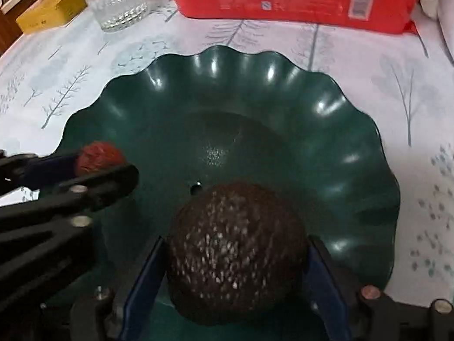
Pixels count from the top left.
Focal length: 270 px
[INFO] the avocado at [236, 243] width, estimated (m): 0.057
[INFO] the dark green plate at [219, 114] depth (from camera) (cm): 19.3
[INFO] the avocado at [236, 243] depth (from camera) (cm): 9.4
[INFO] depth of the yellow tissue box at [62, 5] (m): 0.335
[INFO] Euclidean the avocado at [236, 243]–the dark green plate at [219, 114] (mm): 120
